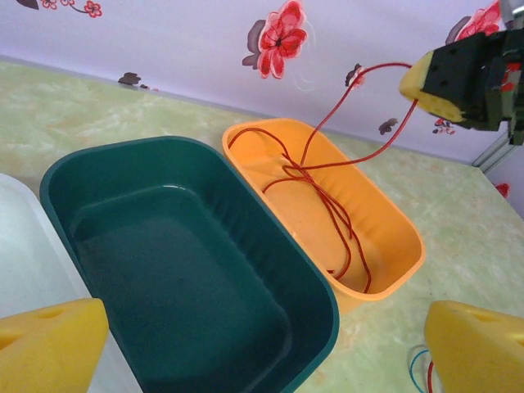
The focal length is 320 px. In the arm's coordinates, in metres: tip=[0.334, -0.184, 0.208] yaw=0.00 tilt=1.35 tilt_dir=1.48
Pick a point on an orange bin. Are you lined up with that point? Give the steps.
Orange bin: pixel (391, 241)
Spot straight below the gripper: below the picture
Error right in the picture ≈ 0.222 m
Error up in the picture ≈ 0.201 m
Picture right, in the arm's axes = (cos(yaw), sin(yaw)) = (cos(0.00), sin(0.00)) = (1.000, 0.000)
Picture up, in the arm's axes = (-sin(yaw), cos(yaw)) = (0.000, 1.000)
Move = error right × picture right + error up × picture up = 0.222 × (1.000, 0.000) + 0.201 × (0.000, 1.000) = (0.222, 0.201) m
Goal = tip + move = (0.334, -0.184) + (0.222, 0.201) = (0.556, 0.017) m
Distance to move = √(0.222² + 0.201²) = 0.299 m
Lined up (within 0.02 m)? 0.299 ≥ 0.02, so no
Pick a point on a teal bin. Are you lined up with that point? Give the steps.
Teal bin: pixel (219, 306)
Spot straight below the gripper: below the picture
Error right in the picture ≈ 0.027 m
Error up in the picture ≈ 0.092 m
Picture right, in the arm's axes = (cos(yaw), sin(yaw)) = (cos(0.00), sin(0.00)) = (1.000, 0.000)
Picture up, in the arm's axes = (-sin(yaw), cos(yaw)) = (0.000, 1.000)
Move = error right × picture right + error up × picture up = 0.027 × (1.000, 0.000) + 0.092 × (0.000, 1.000) = (0.027, 0.092) m
Goal = tip + move = (0.334, -0.184) + (0.027, 0.092) = (0.361, -0.092) m
Distance to move = √(0.027² + 0.092²) = 0.096 m
Lined up (within 0.02 m)? 0.096 ≥ 0.02, so no
